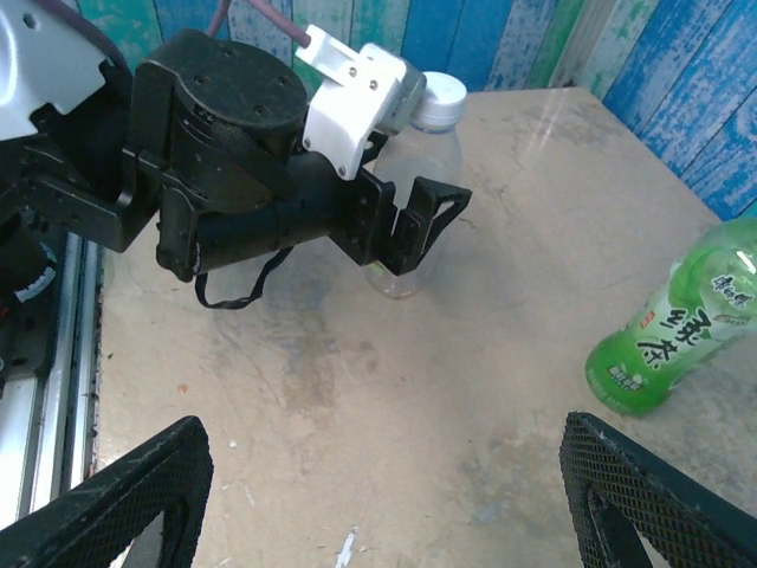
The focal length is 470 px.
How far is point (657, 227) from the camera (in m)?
0.556
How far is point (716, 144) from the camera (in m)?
0.594
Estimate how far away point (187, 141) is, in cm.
20.2
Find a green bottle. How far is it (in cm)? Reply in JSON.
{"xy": [668, 326], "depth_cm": 32.0}
